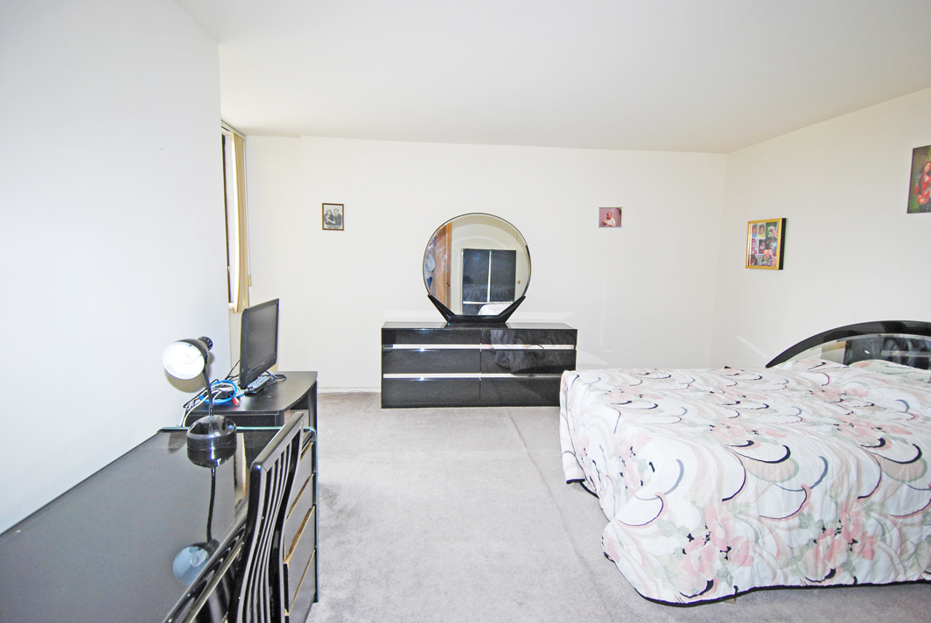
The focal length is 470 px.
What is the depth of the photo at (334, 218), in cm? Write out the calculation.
Opposite edges: (332, 203), (332, 230)
Actual span ~ 26.1 cm
Apparent span = 230 - 203 = 27 px
Distance = focal length * actual span / apparent span = 470 * 26.1 / 27 = 454.3 cm
